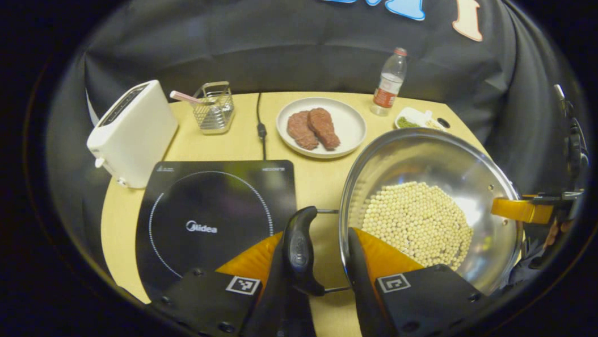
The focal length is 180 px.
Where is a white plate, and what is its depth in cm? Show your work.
Position in the image: (350, 124)
Edges: (277, 127), (366, 127)
Size in the image = 366 - 277 = 89 px
Real size ≈ 21.3 cm
Depth = focal length · real size / size in the image = 180 · 21.3 / 89 = 43.1 cm
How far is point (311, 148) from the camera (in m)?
0.377
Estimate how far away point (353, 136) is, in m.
0.418
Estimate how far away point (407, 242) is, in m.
0.171
